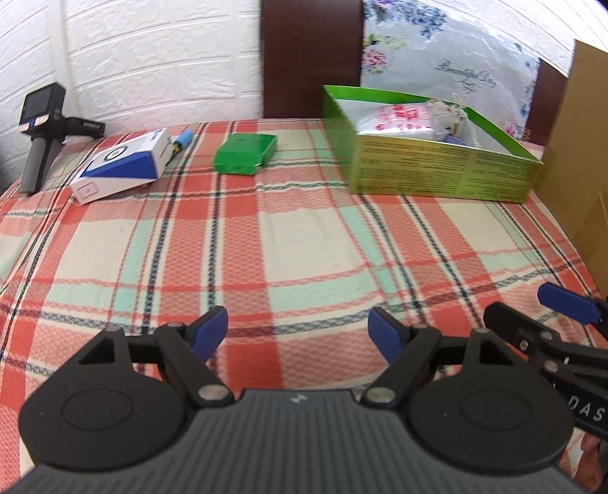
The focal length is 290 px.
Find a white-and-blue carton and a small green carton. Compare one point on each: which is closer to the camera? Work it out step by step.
White-and-blue carton: pixel (122, 167), depth ~ 24.5 cm
Small green carton: pixel (245, 154), depth ~ 30.4 cm
Compare the depths: 24.5 < 30.4
Closer to the camera: white-and-blue carton
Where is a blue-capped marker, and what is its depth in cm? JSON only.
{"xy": [181, 143], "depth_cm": 34.7}
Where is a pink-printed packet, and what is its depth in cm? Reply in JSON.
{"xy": [399, 118], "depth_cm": 29.9}
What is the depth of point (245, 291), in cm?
19.9
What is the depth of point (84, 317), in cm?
16.8
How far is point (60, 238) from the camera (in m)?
0.223
